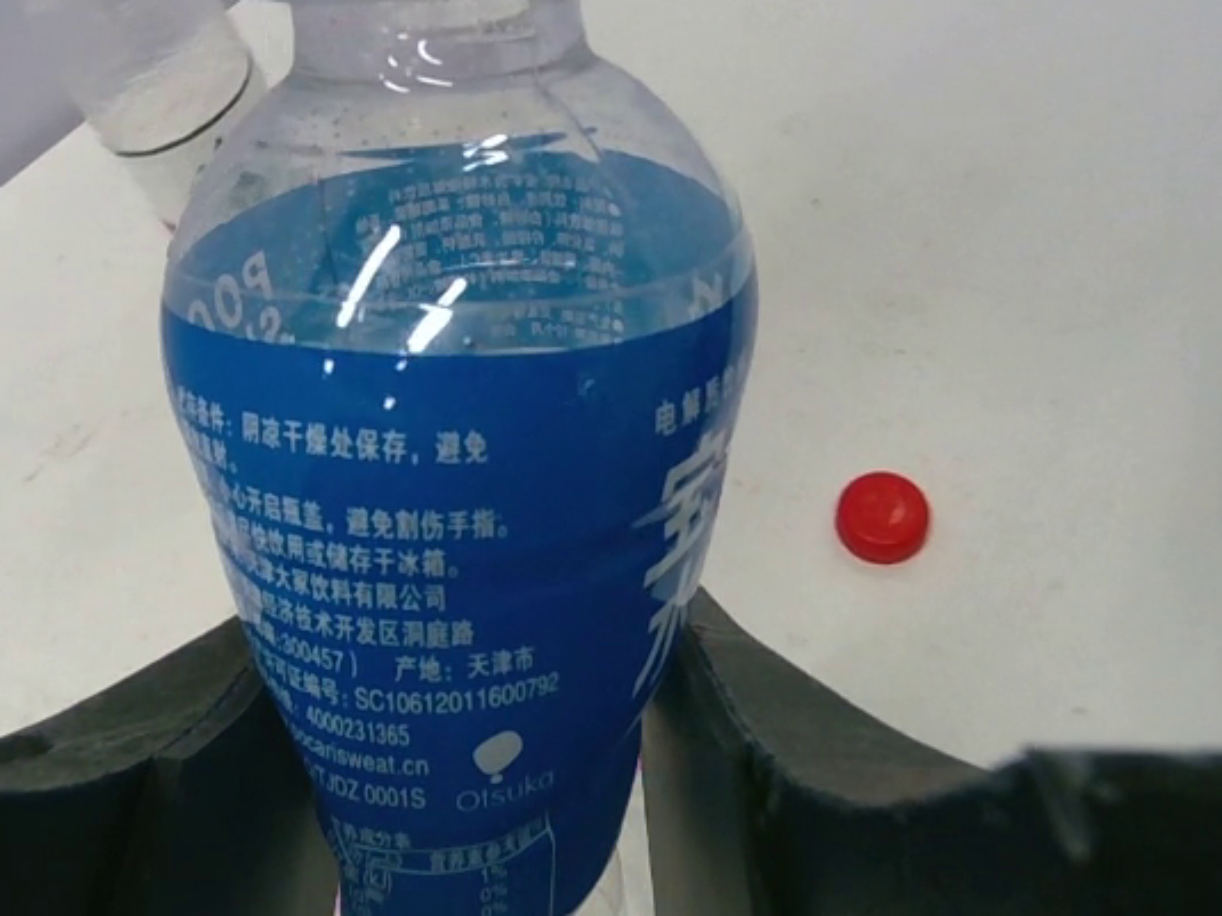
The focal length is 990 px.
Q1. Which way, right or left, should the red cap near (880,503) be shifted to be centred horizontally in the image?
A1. left

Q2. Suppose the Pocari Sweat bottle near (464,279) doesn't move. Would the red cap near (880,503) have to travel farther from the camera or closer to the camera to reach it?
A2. closer

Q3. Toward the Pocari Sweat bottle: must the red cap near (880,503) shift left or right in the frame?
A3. left

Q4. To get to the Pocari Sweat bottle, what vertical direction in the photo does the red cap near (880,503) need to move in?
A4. up

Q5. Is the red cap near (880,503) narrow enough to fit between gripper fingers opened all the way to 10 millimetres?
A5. no

